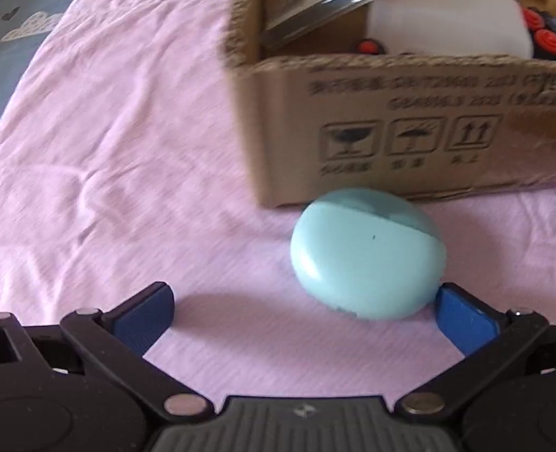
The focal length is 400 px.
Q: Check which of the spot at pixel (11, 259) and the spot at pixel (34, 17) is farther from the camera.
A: The spot at pixel (34, 17).
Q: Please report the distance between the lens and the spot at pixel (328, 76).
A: About 4.4 inches.
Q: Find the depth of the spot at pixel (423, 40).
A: About 6.4 inches.
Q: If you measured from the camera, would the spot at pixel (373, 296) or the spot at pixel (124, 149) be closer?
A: The spot at pixel (373, 296).
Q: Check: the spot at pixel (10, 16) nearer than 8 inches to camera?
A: Nope.
